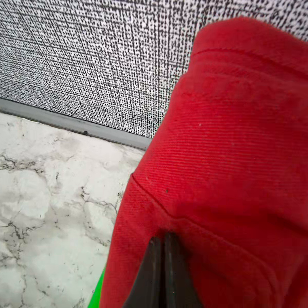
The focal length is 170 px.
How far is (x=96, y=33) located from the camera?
0.555ft

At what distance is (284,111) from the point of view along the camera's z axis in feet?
0.239

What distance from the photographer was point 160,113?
22.0 cm

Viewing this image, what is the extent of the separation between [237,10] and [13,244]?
1.010 feet

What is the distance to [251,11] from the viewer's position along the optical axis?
10.8 cm

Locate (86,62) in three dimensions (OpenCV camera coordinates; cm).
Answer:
(-7.7, -9.8, 20.0)

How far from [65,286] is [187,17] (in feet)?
0.874

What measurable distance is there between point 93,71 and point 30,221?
0.615 feet

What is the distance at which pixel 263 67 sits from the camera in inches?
3.08

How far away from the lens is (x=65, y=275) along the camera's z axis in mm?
196

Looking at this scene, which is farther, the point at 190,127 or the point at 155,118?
the point at 155,118

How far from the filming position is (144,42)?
0.159m

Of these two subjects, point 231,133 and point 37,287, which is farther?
point 37,287

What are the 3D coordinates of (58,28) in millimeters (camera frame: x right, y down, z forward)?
(-97, -119, 178)

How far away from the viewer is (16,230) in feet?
0.719

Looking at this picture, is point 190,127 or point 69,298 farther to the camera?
point 69,298

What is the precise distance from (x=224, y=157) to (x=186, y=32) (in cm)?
11.3

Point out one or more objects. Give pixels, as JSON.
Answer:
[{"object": "long pants", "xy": [269, 159]}]
